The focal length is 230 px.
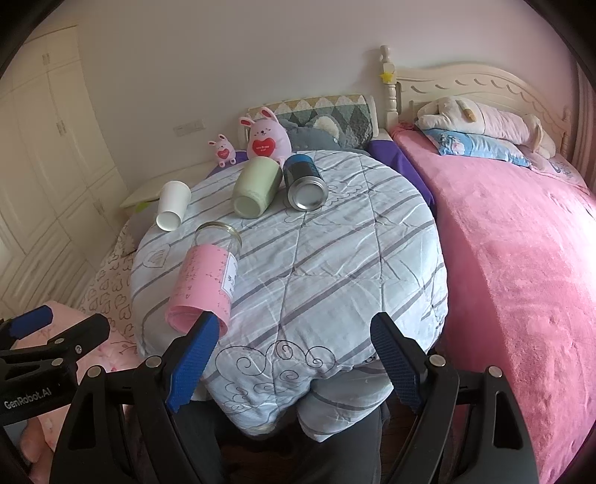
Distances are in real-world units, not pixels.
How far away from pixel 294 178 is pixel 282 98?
1.137 metres

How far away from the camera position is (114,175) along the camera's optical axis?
1.595 meters

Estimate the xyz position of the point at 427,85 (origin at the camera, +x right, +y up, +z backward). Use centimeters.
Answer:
(75.7, 96.2, -86.3)

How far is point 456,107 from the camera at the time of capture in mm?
762

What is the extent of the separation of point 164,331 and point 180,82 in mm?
1616

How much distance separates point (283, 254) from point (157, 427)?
271 mm

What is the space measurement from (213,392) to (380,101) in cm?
147.3

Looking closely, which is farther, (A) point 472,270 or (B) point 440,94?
(B) point 440,94

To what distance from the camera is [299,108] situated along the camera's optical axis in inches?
41.11

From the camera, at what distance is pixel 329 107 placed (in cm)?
100.6

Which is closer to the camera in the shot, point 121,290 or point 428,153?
point 428,153

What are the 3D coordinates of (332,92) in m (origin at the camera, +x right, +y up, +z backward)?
(0.227, 0.940, -1.071)

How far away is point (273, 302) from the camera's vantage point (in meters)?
0.253

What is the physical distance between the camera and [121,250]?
4.104 ft

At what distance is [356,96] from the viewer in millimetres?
998

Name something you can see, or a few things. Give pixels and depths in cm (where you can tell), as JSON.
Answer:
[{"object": "pink blanket", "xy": [513, 260]}, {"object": "dark blue-topped cup", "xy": [304, 182], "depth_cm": 33.8}, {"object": "pale green cup", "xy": [257, 190], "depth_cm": 36.3}, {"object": "white paper cup", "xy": [171, 210], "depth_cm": 39.1}]

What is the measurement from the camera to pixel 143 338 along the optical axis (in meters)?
0.289

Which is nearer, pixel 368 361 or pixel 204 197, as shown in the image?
pixel 368 361
